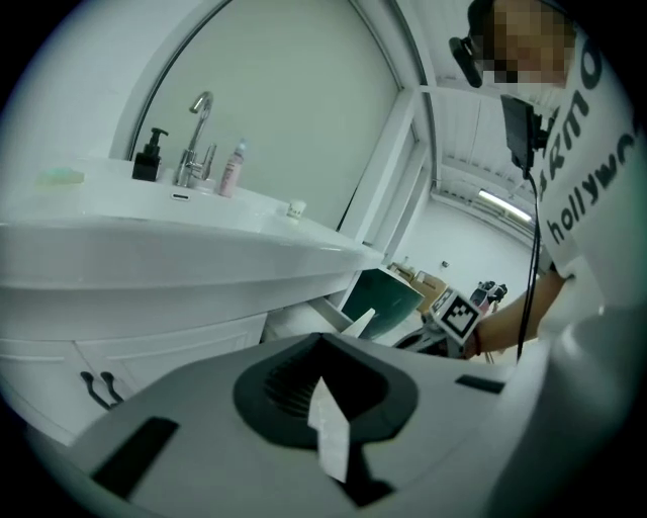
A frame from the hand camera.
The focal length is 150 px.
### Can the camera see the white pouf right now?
no

